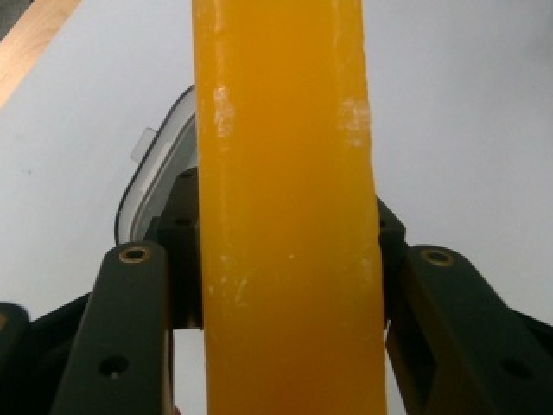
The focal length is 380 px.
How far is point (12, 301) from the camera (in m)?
0.25
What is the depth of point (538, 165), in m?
0.25
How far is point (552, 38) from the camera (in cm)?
27.1
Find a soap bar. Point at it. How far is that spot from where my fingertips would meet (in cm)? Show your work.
Where the fingertips would meet: pixel (256, 191), depth ≈ 10.8 cm
Soap bar: pixel (292, 274), depth ≈ 7.2 cm
Forward = object depth - fingertip depth = 7.2 - 10.8 = -3.6 cm
Right of the fingertips ≈ 0.5 cm
Down from the fingertips ≈ 1.7 cm
Straight-line distance = √(forward² + right² + down²) = √((-3.6)² + 0.5² + 1.7²) = 4.0 cm
